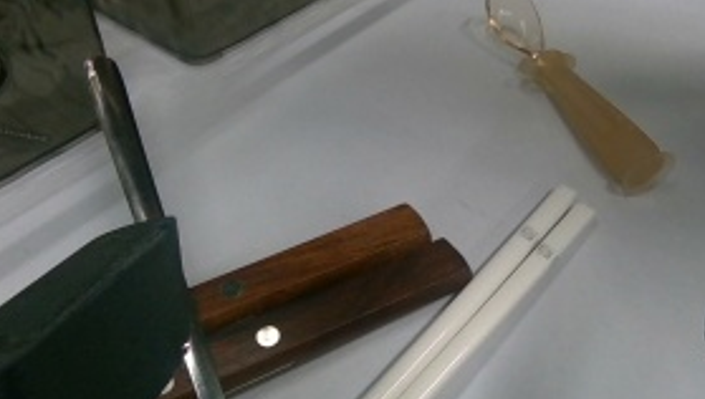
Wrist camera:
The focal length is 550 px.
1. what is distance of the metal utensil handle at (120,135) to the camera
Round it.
16cm
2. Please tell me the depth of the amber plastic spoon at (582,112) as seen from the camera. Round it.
21cm
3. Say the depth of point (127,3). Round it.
23cm
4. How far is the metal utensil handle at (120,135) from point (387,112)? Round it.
10cm
